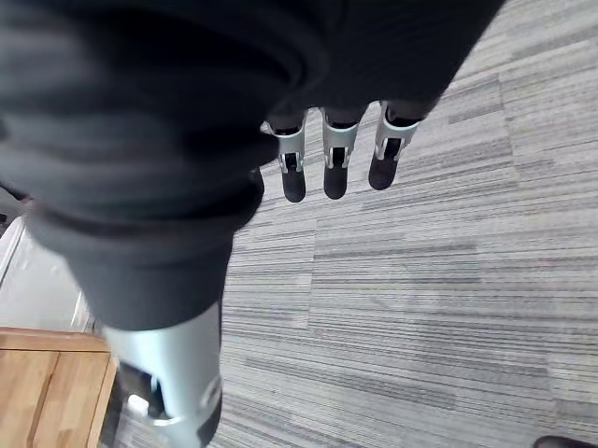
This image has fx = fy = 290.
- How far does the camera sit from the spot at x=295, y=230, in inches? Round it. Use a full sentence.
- The spot at x=295, y=230 has a depth from the camera of 30 in.
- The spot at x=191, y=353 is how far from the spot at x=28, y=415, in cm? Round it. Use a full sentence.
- distance from the spot at x=28, y=415 to the spot at x=191, y=353 is roughly 99 cm
